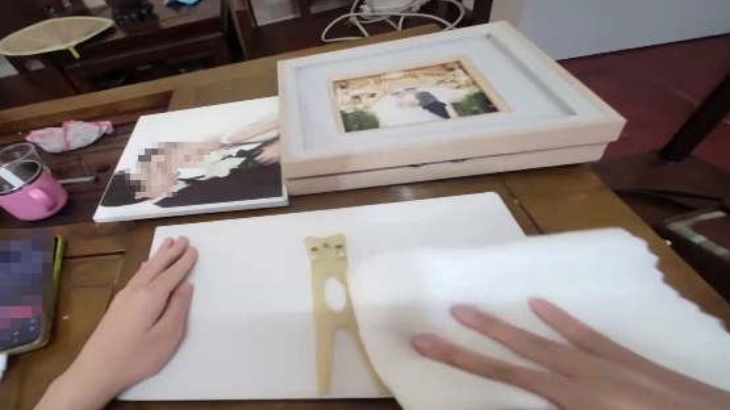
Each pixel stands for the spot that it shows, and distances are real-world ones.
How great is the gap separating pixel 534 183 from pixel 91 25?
119.7 cm

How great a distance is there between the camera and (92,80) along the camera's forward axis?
3.398 ft

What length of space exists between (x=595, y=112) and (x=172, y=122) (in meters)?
0.433

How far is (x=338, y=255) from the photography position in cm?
34.0

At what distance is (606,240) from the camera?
299 millimetres

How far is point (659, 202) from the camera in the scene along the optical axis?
0.876 metres

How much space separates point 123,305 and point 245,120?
343 millimetres

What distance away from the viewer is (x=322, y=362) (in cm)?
27.0

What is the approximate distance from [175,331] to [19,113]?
0.733m

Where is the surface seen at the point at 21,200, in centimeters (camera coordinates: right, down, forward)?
(-40.4, -1.0, 41.0)

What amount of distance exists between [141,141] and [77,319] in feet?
0.975

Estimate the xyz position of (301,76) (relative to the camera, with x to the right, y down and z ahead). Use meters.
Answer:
(-0.077, -0.199, 0.506)

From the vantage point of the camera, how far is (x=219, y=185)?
1.357 feet

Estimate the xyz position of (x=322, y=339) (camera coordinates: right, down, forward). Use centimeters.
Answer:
(-2.9, 12.0, 28.2)

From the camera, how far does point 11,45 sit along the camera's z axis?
0.869m

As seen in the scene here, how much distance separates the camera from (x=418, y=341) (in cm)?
26.7

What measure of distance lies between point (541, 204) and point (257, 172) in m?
0.250

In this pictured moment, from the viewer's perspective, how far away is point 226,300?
0.304 metres
